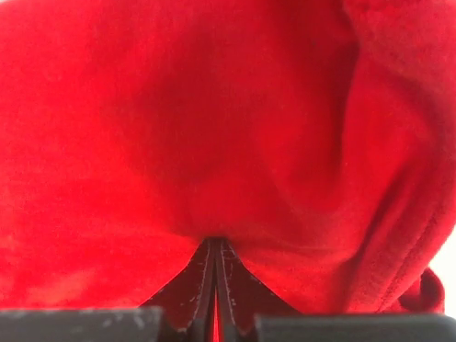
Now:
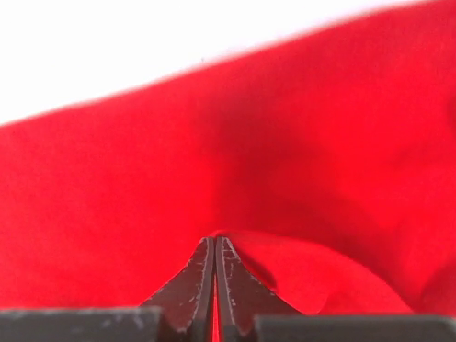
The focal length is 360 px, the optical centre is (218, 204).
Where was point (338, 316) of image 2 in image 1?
on the gripper
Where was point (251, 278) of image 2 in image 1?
on the gripper
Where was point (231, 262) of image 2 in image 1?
on the gripper
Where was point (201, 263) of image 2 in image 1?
on the gripper
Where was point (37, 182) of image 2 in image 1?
out of view
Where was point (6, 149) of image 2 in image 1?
out of view
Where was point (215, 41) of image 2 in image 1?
out of view
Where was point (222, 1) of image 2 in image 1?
out of view
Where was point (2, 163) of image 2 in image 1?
out of view
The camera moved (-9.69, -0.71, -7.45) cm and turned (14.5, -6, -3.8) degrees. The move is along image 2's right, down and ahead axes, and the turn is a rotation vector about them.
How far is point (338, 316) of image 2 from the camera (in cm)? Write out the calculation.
Same point in image 1: it moves with the camera, so can't triangulate
Depth by eye ≈ 3.3 cm
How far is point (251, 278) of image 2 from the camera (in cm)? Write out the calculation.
Same point in image 1: it moves with the camera, so can't triangulate
Depth by eye ≈ 10.0 cm
